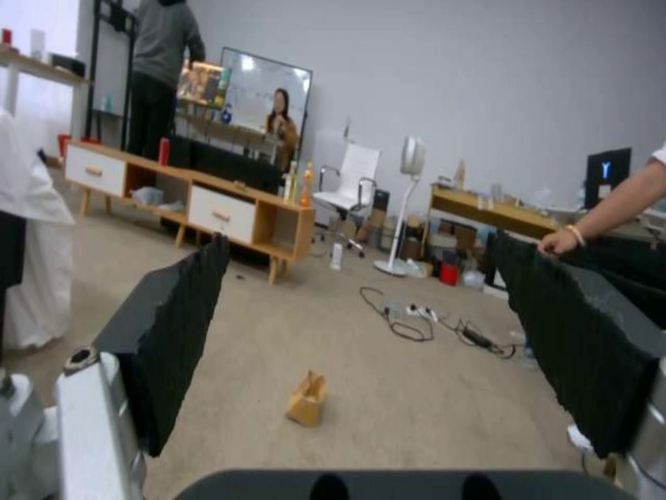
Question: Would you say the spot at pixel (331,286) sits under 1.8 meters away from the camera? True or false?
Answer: false

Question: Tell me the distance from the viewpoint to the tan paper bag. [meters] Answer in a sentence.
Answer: The camera depth at the tan paper bag is 1.07 meters.

